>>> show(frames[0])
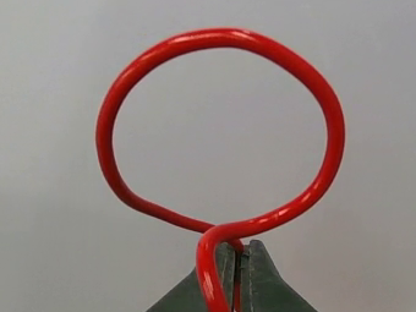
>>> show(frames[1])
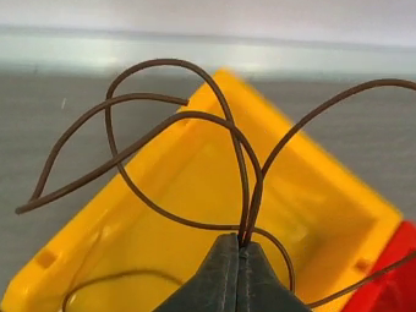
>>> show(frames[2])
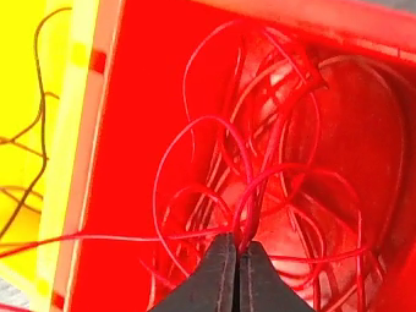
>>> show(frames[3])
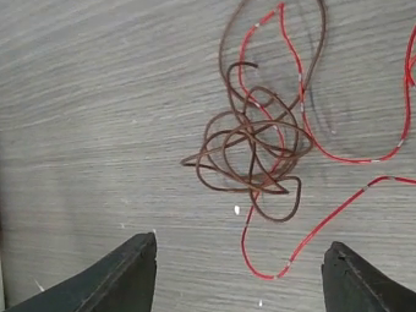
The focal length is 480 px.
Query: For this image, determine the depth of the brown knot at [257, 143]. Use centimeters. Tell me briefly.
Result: Maybe 26.7 centimeters.
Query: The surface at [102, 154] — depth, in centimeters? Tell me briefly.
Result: It's 36.0 centimeters away.
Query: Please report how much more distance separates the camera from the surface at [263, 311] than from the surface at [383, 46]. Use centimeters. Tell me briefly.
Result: by 8.1 centimeters
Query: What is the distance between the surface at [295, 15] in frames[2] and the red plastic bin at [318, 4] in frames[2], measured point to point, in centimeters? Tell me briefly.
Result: My estimate is 0.6 centimeters.
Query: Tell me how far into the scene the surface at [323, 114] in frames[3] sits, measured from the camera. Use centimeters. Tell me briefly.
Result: Estimated at 23.7 centimeters.
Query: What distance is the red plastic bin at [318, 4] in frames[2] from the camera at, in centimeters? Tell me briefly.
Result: Approximately 11.5 centimeters.
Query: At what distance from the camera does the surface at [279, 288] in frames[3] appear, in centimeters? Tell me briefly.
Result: About 28.0 centimeters.
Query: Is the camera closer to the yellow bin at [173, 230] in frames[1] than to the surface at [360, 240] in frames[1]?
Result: no
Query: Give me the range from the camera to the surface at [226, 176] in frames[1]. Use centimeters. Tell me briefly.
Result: The depth is 31.0 centimeters.
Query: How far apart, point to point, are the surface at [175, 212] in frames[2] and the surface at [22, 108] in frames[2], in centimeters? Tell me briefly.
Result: Just about 11.9 centimeters.
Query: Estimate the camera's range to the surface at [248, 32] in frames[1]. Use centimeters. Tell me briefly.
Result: It's 34.8 centimeters away.
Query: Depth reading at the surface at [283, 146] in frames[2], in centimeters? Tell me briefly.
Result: Close to 20.3 centimeters.
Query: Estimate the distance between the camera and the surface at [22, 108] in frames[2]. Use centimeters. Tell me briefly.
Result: Its depth is about 27.6 centimeters.
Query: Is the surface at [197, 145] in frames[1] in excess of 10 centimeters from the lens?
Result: yes
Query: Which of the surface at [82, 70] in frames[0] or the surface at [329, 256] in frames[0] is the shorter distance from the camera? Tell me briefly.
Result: The surface at [82, 70] in frames[0] is in front.
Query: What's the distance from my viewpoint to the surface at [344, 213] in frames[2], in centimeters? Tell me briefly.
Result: Looks like 19.5 centimeters.
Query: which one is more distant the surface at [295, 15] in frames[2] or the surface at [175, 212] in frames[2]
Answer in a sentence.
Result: The surface at [175, 212] in frames[2] is the more distant one.
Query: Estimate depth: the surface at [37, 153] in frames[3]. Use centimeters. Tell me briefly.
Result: The surface at [37, 153] in frames[3] sits about 41.9 centimeters away.
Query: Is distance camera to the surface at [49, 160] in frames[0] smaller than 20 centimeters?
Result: no
